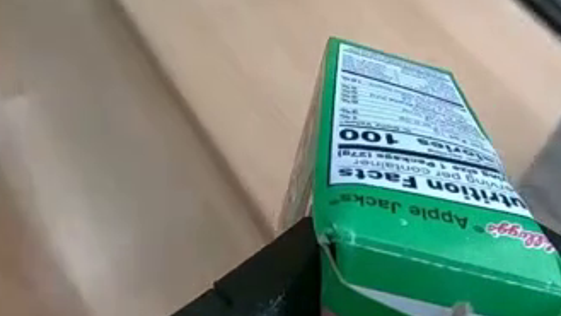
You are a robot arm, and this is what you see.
Which of these is closer to the viewer: the spot at pixel (179, 45) or the spot at pixel (524, 313)? Answer: The spot at pixel (524, 313).
Estimate how far from the lens the spot at pixel (466, 21) is. A rough figure will do. Don't use digits. Answer: Twelve inches.
Depth to the spot at pixel (527, 130), please. A rough figure will do. Don't use digits. Answer: Ten inches.
how far apart the spot at pixel (524, 313) and the spot at pixel (21, 258)
A rough figure will do. Don't use digits. Answer: Ten inches.
The spot at pixel (133, 195) and the spot at pixel (92, 280): distance? A rough figure will do. Don't use digits. Answer: Two inches.
Along the viewing direction, how far away is the spot at pixel (92, 280)? A rough figure will do. Don't use digits. Answer: Eleven inches.
What's the depth to the spot at pixel (21, 258)? A rough figure will do. Don't use digits. Answer: Eleven inches.
Depth estimate for the spot at pixel (133, 195), please. A rough figure will do. Don't use digits. Answer: Twelve inches.
